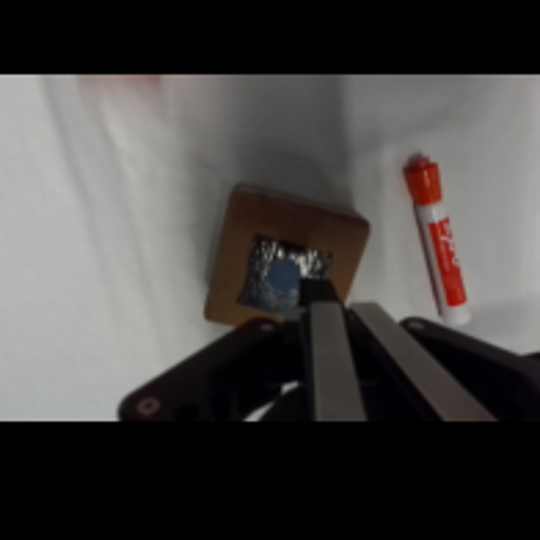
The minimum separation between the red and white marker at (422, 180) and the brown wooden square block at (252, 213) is 43 mm.
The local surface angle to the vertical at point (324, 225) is 88 deg.
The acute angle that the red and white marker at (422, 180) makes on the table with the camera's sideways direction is 70 deg.
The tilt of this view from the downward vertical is 20 deg.
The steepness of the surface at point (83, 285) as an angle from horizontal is 0 deg.
